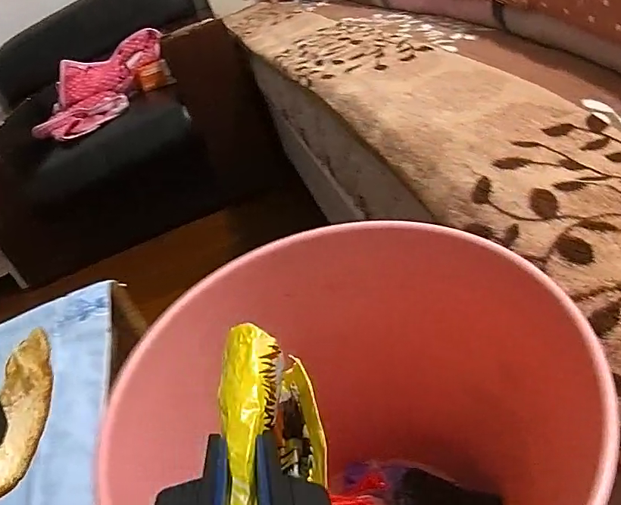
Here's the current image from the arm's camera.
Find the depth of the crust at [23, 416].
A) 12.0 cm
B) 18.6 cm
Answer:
A) 12.0 cm
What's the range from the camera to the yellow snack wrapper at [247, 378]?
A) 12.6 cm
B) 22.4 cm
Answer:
A) 12.6 cm
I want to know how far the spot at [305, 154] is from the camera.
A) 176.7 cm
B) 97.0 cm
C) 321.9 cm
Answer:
B) 97.0 cm
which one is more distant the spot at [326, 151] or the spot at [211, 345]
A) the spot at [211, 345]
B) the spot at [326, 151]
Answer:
B) the spot at [326, 151]
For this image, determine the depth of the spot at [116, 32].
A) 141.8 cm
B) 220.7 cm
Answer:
A) 141.8 cm
